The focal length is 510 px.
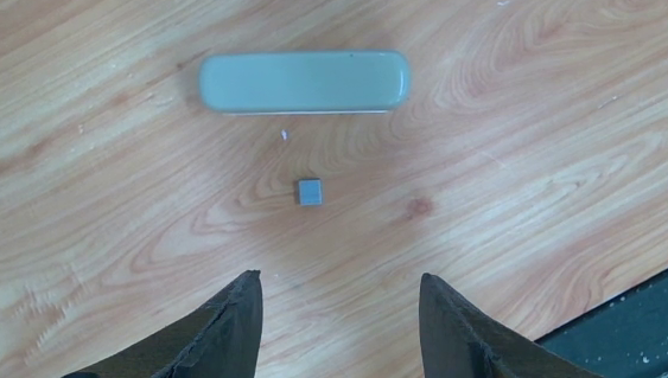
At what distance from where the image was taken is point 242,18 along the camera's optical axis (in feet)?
0.95

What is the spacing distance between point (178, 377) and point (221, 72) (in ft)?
0.66

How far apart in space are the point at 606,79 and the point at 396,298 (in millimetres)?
183

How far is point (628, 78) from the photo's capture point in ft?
1.01

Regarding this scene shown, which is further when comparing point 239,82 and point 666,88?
point 666,88

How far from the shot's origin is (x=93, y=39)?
28.4 centimetres

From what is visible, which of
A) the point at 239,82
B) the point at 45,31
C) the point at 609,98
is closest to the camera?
the point at 239,82

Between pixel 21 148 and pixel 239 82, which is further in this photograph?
pixel 21 148

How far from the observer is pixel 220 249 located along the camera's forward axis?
30.2 centimetres

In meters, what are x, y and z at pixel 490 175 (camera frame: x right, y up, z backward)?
(0.095, 0.008, -0.309)

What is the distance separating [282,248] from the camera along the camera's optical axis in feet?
1.00

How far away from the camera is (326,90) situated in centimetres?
25.0

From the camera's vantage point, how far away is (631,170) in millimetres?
316

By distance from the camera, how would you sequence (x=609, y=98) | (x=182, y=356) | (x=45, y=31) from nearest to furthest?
(x=182, y=356)
(x=45, y=31)
(x=609, y=98)

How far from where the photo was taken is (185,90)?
11.44 inches

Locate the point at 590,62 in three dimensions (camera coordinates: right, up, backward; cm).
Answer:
(15.2, 7.5, -30.6)

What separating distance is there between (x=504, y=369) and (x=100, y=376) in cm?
6.1

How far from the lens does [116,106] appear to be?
0.29 m

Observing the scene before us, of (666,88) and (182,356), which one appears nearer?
(182,356)

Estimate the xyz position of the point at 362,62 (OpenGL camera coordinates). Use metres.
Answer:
(0.014, 0.060, -0.248)

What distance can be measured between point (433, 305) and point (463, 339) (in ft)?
0.09

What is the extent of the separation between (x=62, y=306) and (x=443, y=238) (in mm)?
230

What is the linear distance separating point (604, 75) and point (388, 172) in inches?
5.61
